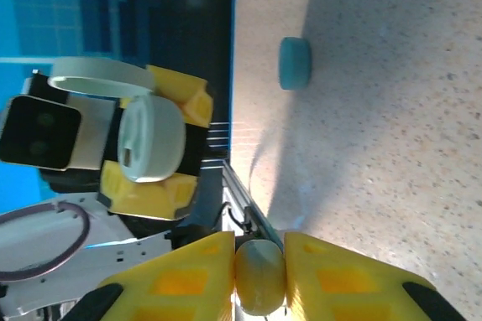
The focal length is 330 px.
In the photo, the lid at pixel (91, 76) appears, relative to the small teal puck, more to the left.
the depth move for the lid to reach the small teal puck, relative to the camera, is farther
